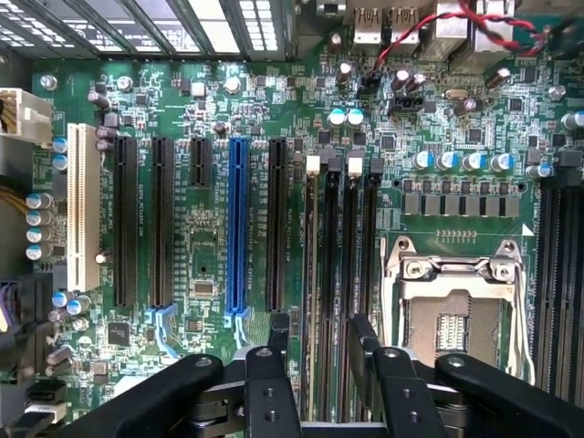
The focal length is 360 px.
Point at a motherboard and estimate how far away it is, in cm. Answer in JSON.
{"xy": [215, 198], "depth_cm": 19.4}
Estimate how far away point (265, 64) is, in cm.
19.1
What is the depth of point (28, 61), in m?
0.19
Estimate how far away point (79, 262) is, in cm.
18.1
